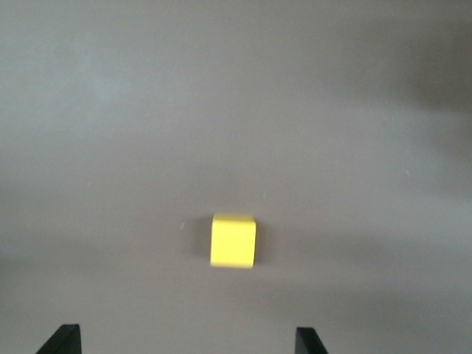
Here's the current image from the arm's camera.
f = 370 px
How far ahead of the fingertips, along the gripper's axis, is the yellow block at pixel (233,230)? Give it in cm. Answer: Around 25.4 centimetres
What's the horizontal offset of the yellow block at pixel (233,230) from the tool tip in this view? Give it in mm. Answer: 33 millimetres right
